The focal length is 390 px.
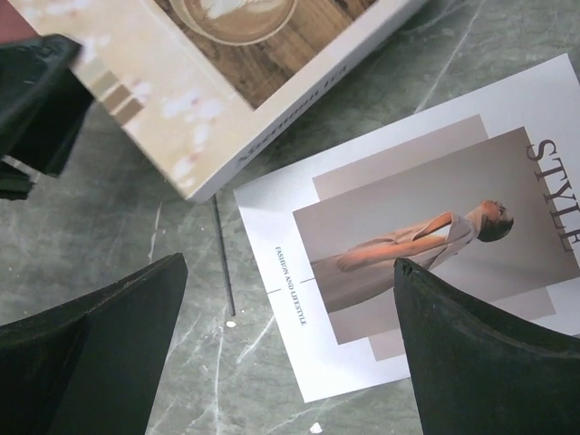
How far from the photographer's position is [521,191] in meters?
0.226

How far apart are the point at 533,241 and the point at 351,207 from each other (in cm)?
10.9

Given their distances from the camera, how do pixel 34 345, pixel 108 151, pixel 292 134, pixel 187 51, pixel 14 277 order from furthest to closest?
pixel 14 277 → pixel 108 151 → pixel 292 134 → pixel 187 51 → pixel 34 345

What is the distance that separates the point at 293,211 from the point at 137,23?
0.142m

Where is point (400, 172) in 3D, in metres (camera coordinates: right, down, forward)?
(0.069, -0.028, 0.245)

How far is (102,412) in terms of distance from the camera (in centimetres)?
9.2

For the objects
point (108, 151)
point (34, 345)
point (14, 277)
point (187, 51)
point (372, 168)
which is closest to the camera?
point (34, 345)

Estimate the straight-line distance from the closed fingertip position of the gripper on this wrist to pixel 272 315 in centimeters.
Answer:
17.8

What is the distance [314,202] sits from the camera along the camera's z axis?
26.0 cm

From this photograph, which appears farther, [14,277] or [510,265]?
[14,277]

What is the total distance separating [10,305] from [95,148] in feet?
0.594

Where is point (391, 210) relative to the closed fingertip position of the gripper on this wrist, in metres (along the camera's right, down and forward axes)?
(0.066, -0.022, 0.098)

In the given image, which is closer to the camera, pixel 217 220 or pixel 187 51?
pixel 187 51

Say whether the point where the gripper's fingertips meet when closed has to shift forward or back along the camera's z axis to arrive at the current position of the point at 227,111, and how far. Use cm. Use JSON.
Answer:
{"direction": "forward", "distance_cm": 6.3}

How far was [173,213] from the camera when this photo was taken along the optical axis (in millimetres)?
337

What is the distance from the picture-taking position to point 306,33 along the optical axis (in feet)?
0.706

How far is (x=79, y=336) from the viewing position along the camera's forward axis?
0.082 m

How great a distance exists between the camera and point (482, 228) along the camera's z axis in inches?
9.17

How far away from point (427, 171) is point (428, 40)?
0.349ft

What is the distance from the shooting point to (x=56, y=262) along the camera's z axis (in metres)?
0.371

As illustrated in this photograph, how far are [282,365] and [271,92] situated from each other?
213 millimetres

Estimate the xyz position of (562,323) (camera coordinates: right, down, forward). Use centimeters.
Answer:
(15.9, 6.1, 22.2)

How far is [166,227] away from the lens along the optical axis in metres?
0.339

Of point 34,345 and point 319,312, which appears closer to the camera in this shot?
point 34,345

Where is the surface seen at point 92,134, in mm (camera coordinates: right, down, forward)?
(-176, -74, 355)

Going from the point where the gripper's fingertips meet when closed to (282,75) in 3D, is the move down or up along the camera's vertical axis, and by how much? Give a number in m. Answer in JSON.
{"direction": "up", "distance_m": 0.095}

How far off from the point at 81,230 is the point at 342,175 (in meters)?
0.252
